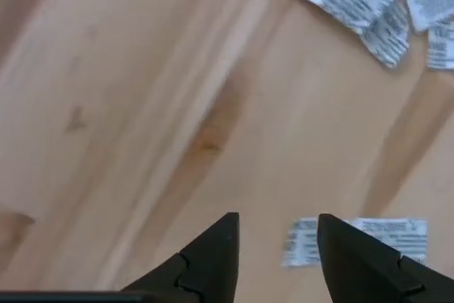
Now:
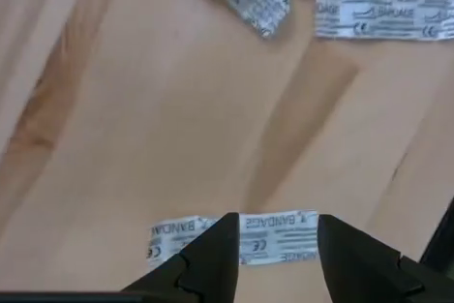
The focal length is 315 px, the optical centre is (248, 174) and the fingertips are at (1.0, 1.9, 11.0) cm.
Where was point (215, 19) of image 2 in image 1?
[350, 53]
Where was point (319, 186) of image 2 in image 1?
[428, 197]
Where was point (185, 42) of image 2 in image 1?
[326, 71]
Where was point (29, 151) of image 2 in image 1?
[202, 154]
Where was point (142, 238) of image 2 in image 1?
[281, 232]
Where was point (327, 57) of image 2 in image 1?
[437, 85]
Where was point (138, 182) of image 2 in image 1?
[282, 184]
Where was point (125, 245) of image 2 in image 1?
[267, 237]
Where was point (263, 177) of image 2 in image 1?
[381, 186]
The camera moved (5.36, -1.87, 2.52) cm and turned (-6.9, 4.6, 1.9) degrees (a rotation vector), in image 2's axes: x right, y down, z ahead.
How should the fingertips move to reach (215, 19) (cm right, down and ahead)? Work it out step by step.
Same point in image 1: (350, 53)
Lens distortion: small
Corrected for the turn = (350, 53) rotated by (6.9, -4.6, -1.9) degrees = (323, 7)
Disparity in x = 323 - 215 = 108 px
Pixels from centre = 323 - 248 = 75 px
Depth = (focal length * move right - pixels from centre * move ahead) / disparity = (315 * 5.36 - 75 * 2.52) / 108 = (1688.4 - 189) / 108 = 1499.4 / 108 = 13.9 cm
Right of the camera = (x - centre x) * depth / focal length = (215 - 248) * 13.9 / 315 = -1.5 cm
Down from the camera = (y - centre y) * depth / focal length = (19 - 174) * 13.9 / 315 = -6.8 cm
Offset = (right, down, depth) - fingertips = (-1.5, -6.8, 13.9) - (1.0, 1.9, 11.0) = (-2.5, -8.7, 2.9) cm
Between the fingers? no
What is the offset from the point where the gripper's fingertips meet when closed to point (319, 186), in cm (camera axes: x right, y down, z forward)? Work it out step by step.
Same point in image 1: (428, 197)
Lens distortion: small
Corrected for the turn = (428, 197) rotated by (6.9, -4.6, -1.9) degrees = (396, 154)
Disparity in x = 396 - 319 = 77 px
Pixels from centre = 396 - 248 = 148 px
Depth = (focal length * move right - pixels from centre * move ahead) / disparity = (315 * 5.36 - 148 * 2.52) / 77 = (1688.4 - 372.96) / 77 = 1315.44 / 77 = 17.1 cm
Right of the camera = (x - centre x) * depth / focal length = (319 - 248) * 17.1 / 315 = 3.9 cm
Down from the camera = (y - centre y) * depth / focal length = (186 - 174) * 17.1 / 315 = 0.7 cm
Offset = (right, down, depth) - fingertips = (3.9, 0.7, 17.1) - (1.0, 1.9, 11.0) = (2.9, -1.2, 6.1) cm
Between the fingers? no
